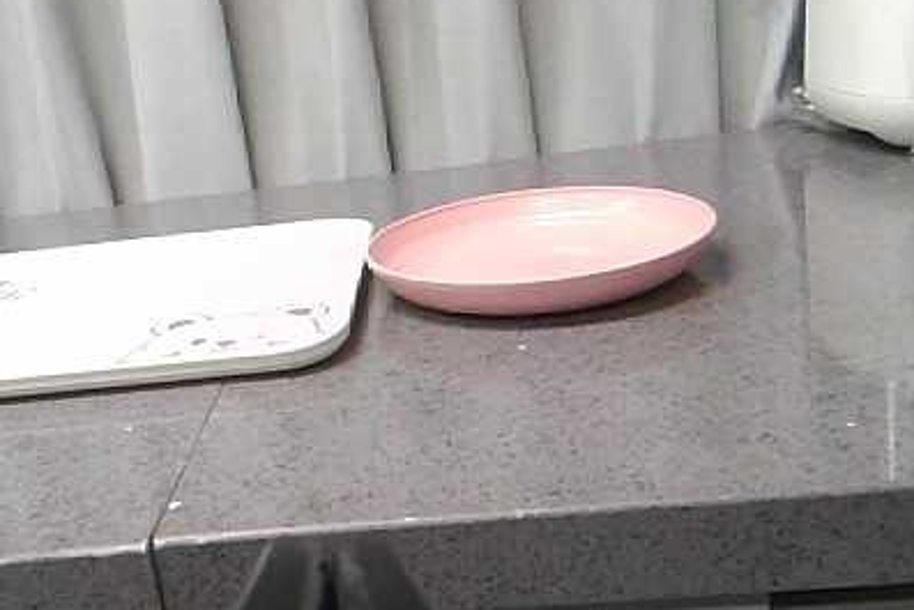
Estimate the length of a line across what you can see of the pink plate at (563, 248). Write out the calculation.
Actual size ≈ 18.9 cm
Endpoints: (369, 265), (711, 236)
Apparent size = sqrt((711 - 369)^2 + (265 - 236)^2) = 343 px
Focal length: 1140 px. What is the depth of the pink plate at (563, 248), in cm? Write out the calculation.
Depth = focal length * actual size / apparent size = 1140 * 18.9 / 343 = 62.8 cm
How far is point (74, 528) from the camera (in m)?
0.45
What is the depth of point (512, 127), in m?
1.00
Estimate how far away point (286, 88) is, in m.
1.02
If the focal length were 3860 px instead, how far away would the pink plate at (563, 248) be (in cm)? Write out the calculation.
Depth = focal length * actual size / apparent size = 3860 * 18.9 / 343 = 212.7 cm
